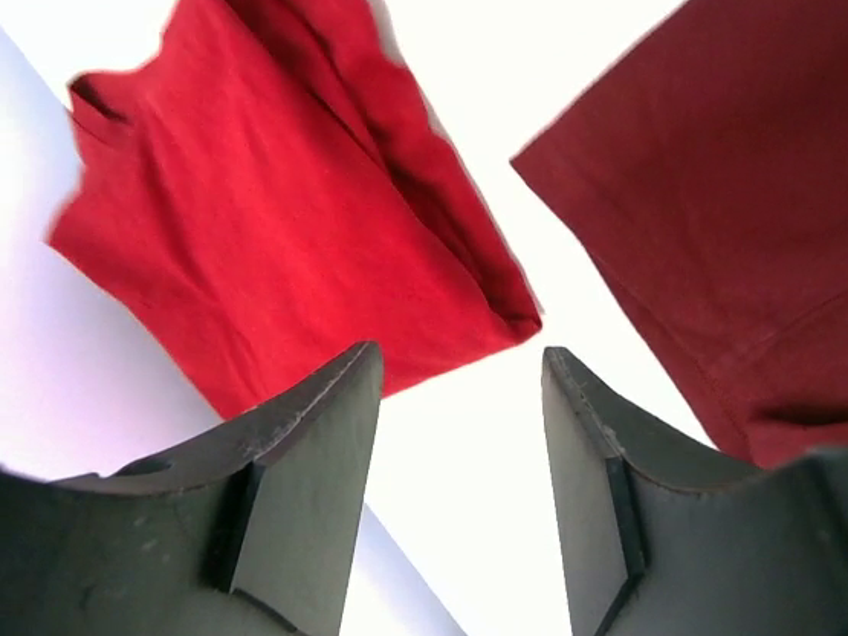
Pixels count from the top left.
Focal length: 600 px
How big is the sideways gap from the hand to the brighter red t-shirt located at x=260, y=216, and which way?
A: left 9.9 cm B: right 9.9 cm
A: left 9.9 cm
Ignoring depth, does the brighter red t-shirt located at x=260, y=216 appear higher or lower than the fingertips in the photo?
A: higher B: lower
A: higher
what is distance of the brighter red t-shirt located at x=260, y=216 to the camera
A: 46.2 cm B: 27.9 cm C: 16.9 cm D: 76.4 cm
B: 27.9 cm
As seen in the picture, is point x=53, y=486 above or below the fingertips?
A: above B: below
B: below
